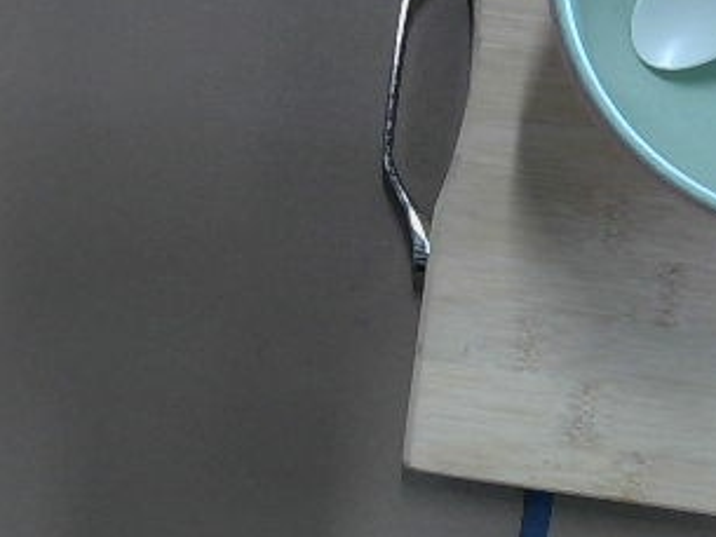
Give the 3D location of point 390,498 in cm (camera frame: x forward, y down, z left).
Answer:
(34.2, 7.3, -1.0)

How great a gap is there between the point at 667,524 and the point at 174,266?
0.573 ft

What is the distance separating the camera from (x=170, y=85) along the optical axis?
34.7 cm

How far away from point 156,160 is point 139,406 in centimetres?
7.9

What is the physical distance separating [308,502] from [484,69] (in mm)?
146

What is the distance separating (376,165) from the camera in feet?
1.12

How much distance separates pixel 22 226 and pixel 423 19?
0.471 ft

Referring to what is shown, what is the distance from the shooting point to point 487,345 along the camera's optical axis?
1.074 ft

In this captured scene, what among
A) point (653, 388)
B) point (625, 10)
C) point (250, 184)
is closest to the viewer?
point (625, 10)

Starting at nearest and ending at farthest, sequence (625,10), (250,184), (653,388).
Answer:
(625,10), (653,388), (250,184)

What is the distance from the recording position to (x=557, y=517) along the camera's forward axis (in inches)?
13.24

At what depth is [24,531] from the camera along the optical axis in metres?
0.35

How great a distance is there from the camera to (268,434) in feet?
1.14

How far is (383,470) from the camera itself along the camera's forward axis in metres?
0.34

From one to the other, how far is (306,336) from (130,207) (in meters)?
0.07

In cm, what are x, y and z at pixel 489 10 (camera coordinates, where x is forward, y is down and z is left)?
(32.5, -7.8, -4.0)

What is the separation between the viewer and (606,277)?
0.32 metres

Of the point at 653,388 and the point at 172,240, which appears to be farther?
the point at 172,240

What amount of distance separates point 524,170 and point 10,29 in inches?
6.67

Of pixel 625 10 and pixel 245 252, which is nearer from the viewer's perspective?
pixel 625 10

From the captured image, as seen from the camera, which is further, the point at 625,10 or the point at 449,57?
the point at 449,57

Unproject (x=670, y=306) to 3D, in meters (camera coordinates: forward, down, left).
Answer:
(0.322, 0.011, -0.094)

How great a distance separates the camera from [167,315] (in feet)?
1.14
